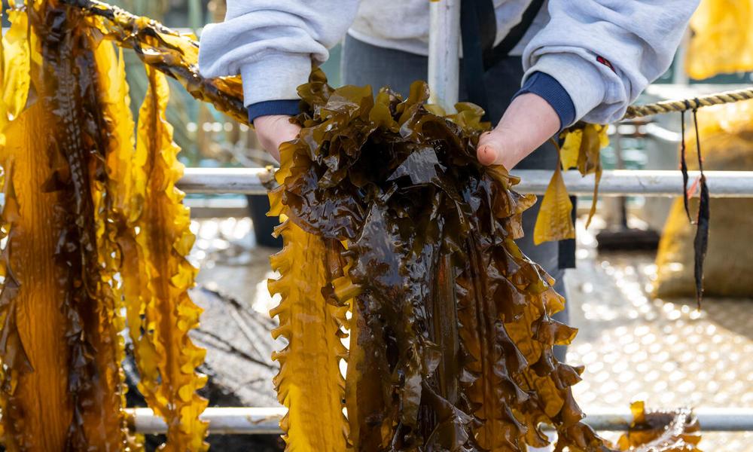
[request] From where this photo was taken, how far away is the navy blue cuff seen at 551,96, in meters? Leave out the unit.
[reply] 1.58
[request] From where this photo was taken, how far away is the golden yellow seaweed seen at 569,158, in meters? Leave out the unit.
[reply] 1.89
[request] From where this photo was taken, how far away is the wet kelp blade seen at 700,220, in meters? Leave out the unit.
[reply] 1.94
[request] From where this photo was taken, how far away is the point at 84,359, in meters? Leave out the unit.
[reply] 1.88
[request] From where this photo was taken, how far away is the point at 71,359, in meters? Leave out the unit.
[reply] 1.88
[request] From where this photo was taken, how far away is the point at 71,59, in meters? Leave out the unit.
[reply] 1.85
